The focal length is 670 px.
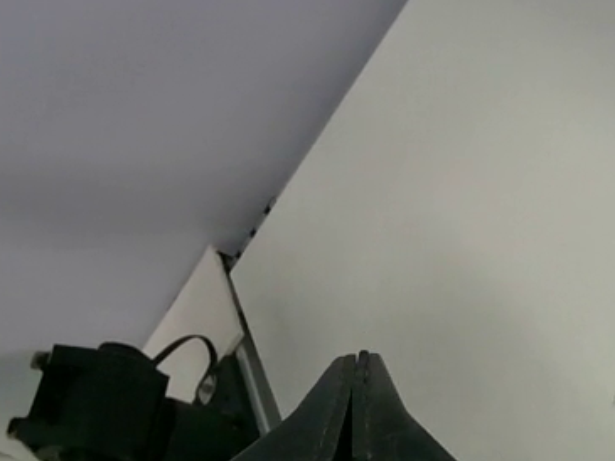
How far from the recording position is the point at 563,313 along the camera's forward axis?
30.4cm

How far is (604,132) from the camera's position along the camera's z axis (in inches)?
13.14

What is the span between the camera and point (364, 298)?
45.7 centimetres

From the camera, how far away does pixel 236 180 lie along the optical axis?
0.726 meters

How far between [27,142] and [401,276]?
0.414 meters

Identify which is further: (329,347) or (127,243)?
(127,243)

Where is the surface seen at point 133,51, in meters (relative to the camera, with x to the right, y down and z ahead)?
(-0.159, -0.165, 0.652)

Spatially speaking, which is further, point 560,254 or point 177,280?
point 177,280

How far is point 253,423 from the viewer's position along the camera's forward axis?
505 mm

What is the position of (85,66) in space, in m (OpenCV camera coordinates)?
(-0.201, -0.149, 0.648)

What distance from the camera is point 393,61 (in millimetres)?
583

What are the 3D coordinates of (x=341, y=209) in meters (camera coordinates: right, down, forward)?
(0.028, -0.017, 0.545)

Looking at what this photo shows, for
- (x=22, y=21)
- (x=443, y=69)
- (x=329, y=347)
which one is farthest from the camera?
(x=22, y=21)

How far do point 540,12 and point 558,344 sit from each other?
0.237m

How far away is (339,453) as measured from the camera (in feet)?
0.291

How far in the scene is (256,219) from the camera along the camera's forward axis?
2.452 ft

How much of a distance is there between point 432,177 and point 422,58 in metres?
0.135

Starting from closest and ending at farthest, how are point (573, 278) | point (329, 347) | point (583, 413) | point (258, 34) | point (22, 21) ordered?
1. point (583, 413)
2. point (573, 278)
3. point (329, 347)
4. point (22, 21)
5. point (258, 34)

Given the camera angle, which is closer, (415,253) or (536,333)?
(536,333)

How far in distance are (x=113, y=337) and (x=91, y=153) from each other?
0.697ft

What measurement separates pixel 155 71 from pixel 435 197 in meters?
0.343

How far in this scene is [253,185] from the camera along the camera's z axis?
28.79 inches

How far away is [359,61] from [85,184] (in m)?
0.302
